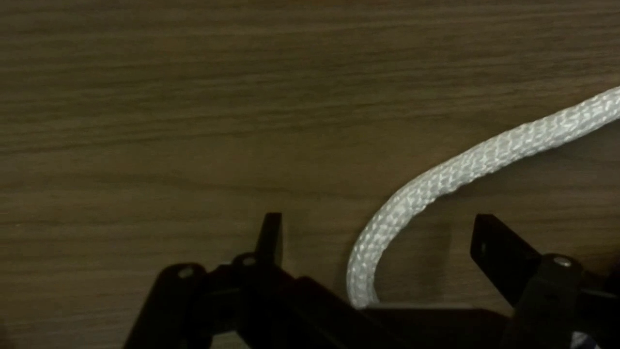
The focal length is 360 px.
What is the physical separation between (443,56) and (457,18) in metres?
0.015

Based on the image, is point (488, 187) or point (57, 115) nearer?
point (57, 115)

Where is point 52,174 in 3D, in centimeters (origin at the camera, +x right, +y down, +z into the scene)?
(-11.9, -0.1, 16.4)

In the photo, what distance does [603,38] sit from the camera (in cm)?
15.2

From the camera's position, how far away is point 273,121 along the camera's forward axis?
15.9cm

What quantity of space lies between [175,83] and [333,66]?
0.068m

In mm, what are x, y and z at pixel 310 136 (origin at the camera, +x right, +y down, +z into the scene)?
(0, -18, 162)

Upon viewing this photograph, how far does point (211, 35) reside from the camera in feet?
0.479

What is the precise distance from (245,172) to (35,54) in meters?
0.098

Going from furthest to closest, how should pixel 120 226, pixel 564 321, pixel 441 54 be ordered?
1. pixel 120 226
2. pixel 441 54
3. pixel 564 321

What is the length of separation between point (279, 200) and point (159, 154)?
5.9cm

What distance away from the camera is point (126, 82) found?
0.495 ft

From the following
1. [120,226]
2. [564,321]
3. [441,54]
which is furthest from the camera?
[120,226]

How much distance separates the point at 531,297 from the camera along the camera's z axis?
91mm

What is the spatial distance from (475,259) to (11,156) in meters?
0.211

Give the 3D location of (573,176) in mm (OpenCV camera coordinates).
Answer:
(129, 0, 175)

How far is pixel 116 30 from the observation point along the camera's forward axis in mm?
144

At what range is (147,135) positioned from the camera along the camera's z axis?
0.159 meters

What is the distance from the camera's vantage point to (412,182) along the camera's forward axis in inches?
6.65

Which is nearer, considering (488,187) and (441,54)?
(441,54)

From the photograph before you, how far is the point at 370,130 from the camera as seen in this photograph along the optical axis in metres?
0.162

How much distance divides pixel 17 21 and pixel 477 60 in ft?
0.622
